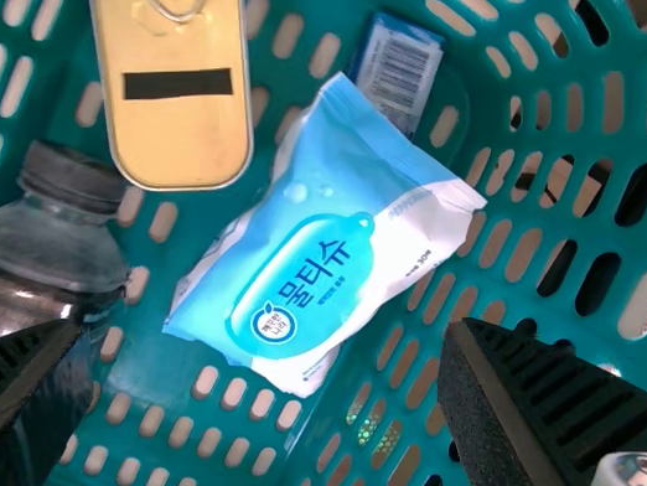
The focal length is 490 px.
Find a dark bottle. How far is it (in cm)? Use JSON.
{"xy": [46, 248], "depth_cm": 19.1}
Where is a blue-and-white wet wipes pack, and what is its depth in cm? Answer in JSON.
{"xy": [316, 248], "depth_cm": 19.2}
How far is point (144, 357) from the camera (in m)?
0.267
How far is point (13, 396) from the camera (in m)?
0.085
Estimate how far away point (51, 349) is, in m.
0.100
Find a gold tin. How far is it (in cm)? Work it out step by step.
Location: (177, 99)
Endpoints: (105, 98), (246, 89)
Apparent size = sqrt((246 - 105)^2 + (98 - 89)^2) = 141 px
Actual size ≈ 5.5 cm
Distance from the camera = focal length * actual size / apparent size = 490 * 5.5 / 141 = 19.1 cm
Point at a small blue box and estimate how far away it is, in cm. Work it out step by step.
Location: (394, 75)
Endpoints: (354, 59), (431, 87)
Apparent size = sqrt((431 - 354)^2 + (87 - 59)^2) = 82 px
Actual size ≈ 3.8 cm
Distance from the camera = focal length * actual size / apparent size = 490 * 3.8 / 82 = 22.7 cm
